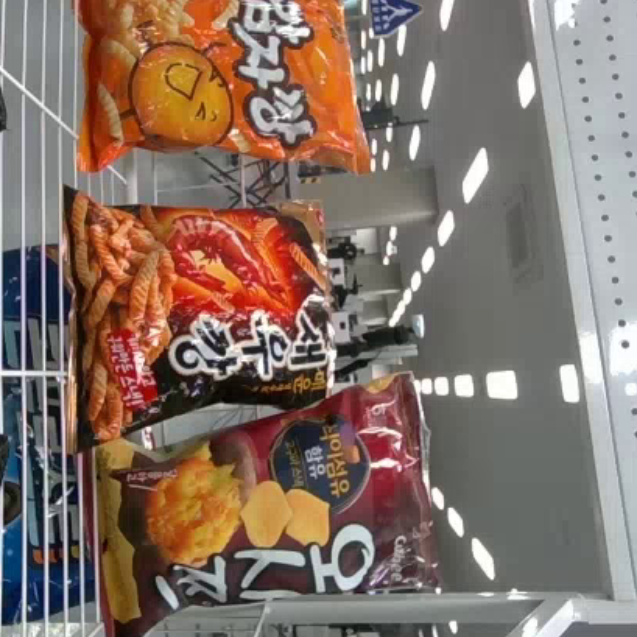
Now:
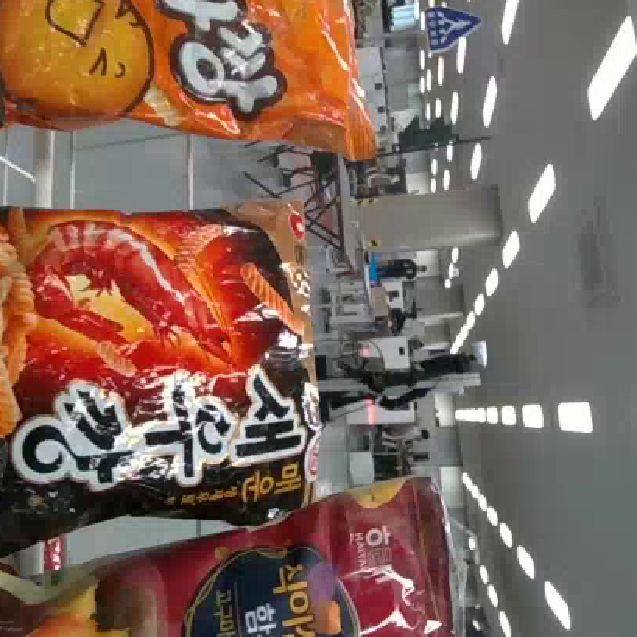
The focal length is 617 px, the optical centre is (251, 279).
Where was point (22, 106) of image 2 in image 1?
[149, 139]
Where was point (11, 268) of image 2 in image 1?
[154, 246]
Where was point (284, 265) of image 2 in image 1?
[314, 244]
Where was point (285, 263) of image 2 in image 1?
[314, 243]
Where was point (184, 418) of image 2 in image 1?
[262, 338]
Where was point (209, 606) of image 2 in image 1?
[282, 449]
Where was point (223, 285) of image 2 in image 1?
[279, 257]
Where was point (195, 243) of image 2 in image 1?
[262, 230]
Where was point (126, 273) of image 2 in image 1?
[224, 249]
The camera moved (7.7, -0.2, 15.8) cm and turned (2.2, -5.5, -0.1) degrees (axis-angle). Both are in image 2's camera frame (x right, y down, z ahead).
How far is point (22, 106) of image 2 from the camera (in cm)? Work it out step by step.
Match in image 1: (149, 139)
Lens distortion: small
With the camera's turn undone = (149, 139) rotated by (-2.2, 5.5, 0.1) degrees = (210, 165)
Disparity in x = 210 − 22 = 188 px
Pixels from centre = 210 − 251 = -41 px
Depth = (focal length × move right − pixels from centre × move ahead) / disparity = (617 × 7.7 − (-41) × 15.8) / 188 = (4750.9 − (-647.8)) / 188 = 5398.7 / 188 = 28.7 cm
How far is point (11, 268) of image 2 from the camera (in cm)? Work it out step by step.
Match in image 1: (154, 246)
Lens distortion: small
With the camera's turn undone = (154, 246) rotated by (-2.2, 5.5, 0.1) degrees = (214, 270)
Disparity in x = 214 − 11 = 203 px
Pixels from centre = 214 − 251 = -37 px
Depth = (focal length × move right − pixels from centre × move ahead) / disparity = (617 × 7.7 − (-37) × 15.8) / 203 = (4750.9 − (-584.6)) / 203 = 5335.5 / 203 = 26.3 cm
